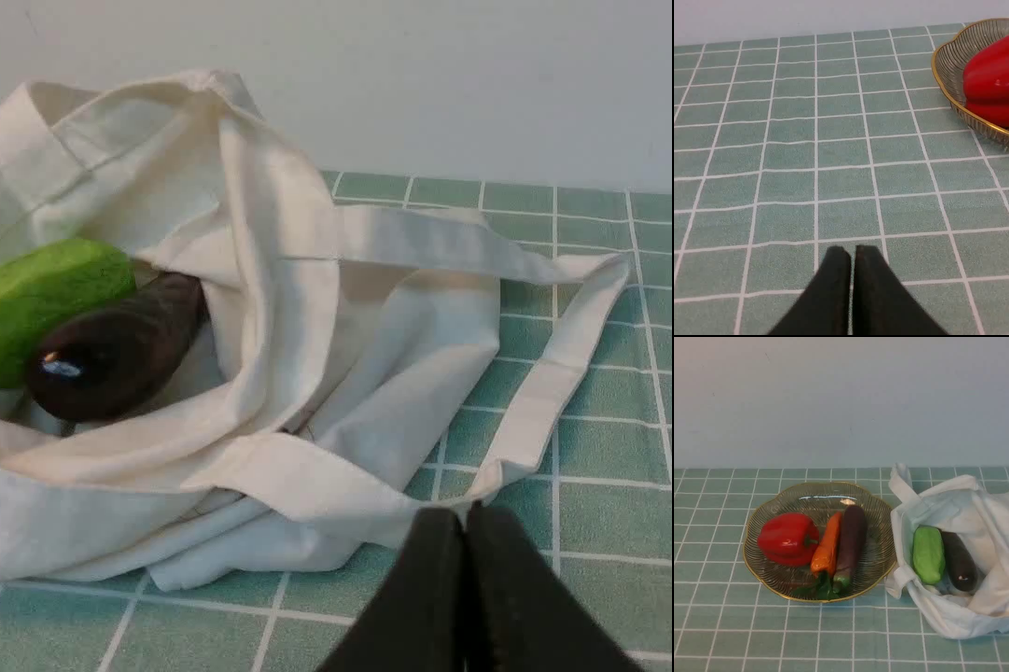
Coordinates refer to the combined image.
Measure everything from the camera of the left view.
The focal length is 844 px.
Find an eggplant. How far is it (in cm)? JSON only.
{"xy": [115, 348], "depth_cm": 31.5}
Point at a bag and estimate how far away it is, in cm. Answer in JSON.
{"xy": [270, 308], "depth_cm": 32.6}
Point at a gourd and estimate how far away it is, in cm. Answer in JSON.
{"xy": [13, 308], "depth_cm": 31.9}
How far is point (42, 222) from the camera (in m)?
0.359
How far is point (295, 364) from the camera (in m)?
0.321
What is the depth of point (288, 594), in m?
0.285
